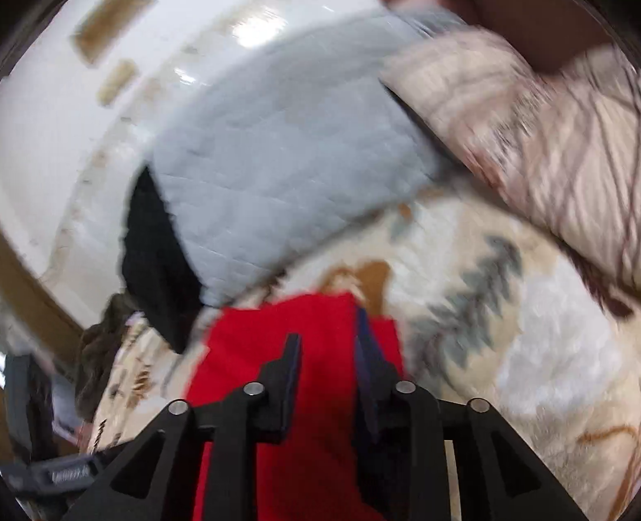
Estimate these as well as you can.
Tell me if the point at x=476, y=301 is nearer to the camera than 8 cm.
Nope
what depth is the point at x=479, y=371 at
12.8 cm
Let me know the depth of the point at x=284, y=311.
23.5 cm
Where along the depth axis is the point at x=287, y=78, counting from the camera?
32.5 cm
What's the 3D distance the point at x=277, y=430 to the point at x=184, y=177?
42.0 cm
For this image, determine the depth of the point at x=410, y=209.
31.3 cm
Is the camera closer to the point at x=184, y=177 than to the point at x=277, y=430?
Nope
